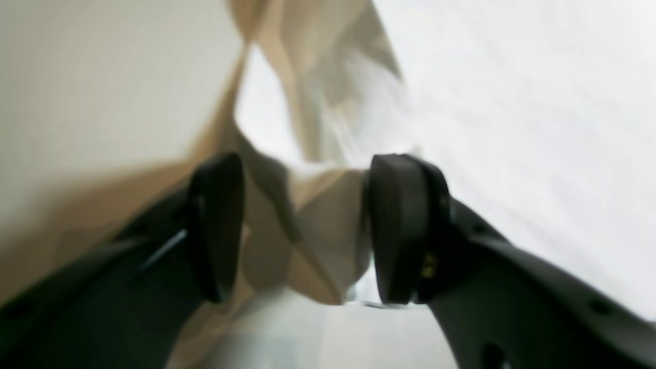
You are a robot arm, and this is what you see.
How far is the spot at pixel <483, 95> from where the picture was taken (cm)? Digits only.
16.9

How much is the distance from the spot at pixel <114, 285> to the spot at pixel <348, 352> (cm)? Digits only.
10.0

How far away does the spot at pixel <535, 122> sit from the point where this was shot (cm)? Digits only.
17.8

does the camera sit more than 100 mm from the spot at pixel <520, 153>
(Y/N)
Y

